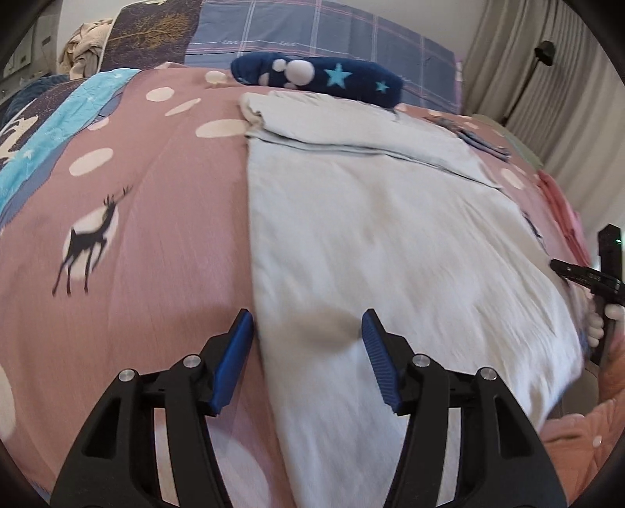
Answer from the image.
Operator: Looking at this photo, what's the depth of the navy star-patterned plush garment seen at x=316, y=78?
Robot: about 15.5 inches
Operator: If I'm looking through this camera, how far away is point x=168, y=301?
Robot: about 4.4 inches
Operator: How much extra distance from the camera does the pale grey-white garment seen at x=383, y=234 have compared with the pink spotted bedspread seen at x=156, y=242?
Robot: about 1.6 inches
Operator: I want to know how far point x=406, y=148 is from the camera.
Robot: about 11.3 inches
Operator: How far off is point x=488, y=266 from whoever took this picture?
Robot: about 6.9 inches
Operator: Out of point x=415, y=347 and point x=298, y=142, which one is the farther away?
Robot: point x=298, y=142
Operator: Hey, which is nearer the camera, point x=174, y=287 or point x=412, y=211?
Robot: point x=174, y=287
